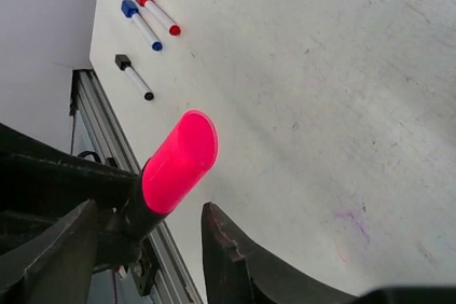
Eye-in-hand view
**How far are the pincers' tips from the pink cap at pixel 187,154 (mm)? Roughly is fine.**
26

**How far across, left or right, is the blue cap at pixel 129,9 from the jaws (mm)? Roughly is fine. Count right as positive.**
-38

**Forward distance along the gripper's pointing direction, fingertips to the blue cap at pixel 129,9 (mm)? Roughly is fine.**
352

